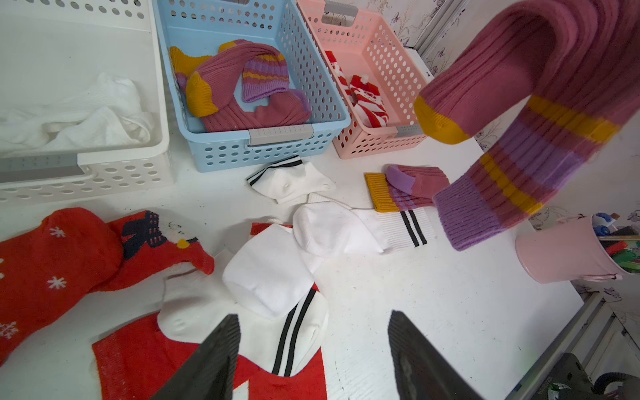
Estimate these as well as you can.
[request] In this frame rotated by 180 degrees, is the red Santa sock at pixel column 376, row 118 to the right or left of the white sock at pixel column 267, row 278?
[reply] Left.
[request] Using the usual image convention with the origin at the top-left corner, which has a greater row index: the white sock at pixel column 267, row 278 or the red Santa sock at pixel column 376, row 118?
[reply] The white sock.
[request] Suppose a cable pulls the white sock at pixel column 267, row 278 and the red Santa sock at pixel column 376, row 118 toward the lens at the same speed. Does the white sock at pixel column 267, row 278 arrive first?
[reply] Yes.
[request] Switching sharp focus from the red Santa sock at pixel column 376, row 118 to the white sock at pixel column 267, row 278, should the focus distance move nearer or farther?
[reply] Nearer.
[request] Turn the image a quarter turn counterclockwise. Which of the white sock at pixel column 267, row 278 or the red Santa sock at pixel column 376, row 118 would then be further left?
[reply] The red Santa sock.
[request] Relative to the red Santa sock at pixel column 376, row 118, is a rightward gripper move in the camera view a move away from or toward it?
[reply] Toward.
